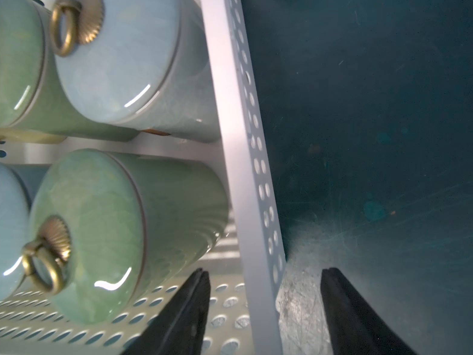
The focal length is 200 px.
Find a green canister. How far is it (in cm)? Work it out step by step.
Position in the image: (129, 215)
Edge pixels: (71, 152), (160, 282)
Size in pixels = sqrt((160 - 71)^2 + (282 - 152)^2) = 158 px
Physical size: about 8.2 cm
Depth = focal length * physical size / size in pixels = 200 * 8.2 / 158 = 10.4 cm
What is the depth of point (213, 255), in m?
0.170
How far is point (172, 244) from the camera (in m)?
0.115
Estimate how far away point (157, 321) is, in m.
0.071
